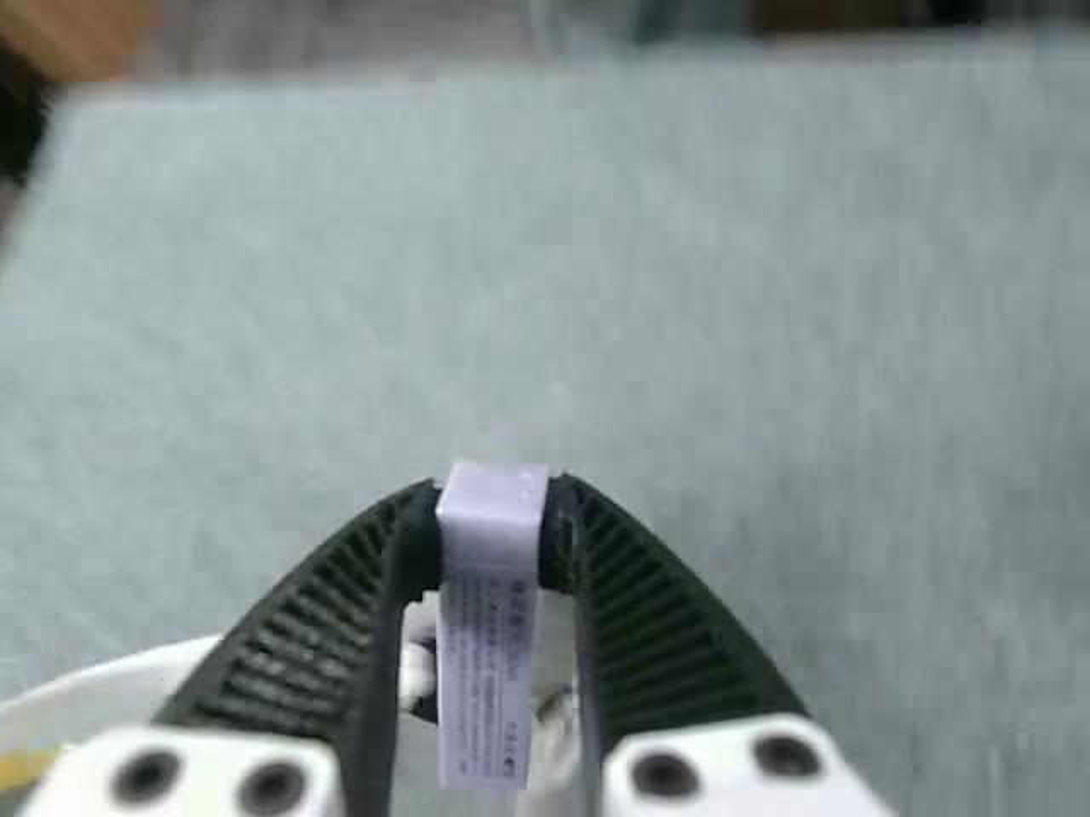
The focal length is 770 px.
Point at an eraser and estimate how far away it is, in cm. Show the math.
Location: (491, 647)
Edge pixels: (439, 623), (534, 630)
Span in pixels = sqrt((534 - 439)^2 + (630 - 623)^2) = 95 px
Physical span ≈ 1.7 cm
Distance = focal length * physical span / span in pixels = 770 * 1.7 / 95 = 13.8 cm
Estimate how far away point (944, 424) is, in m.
0.327
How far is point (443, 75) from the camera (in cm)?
51.9
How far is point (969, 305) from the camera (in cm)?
34.2
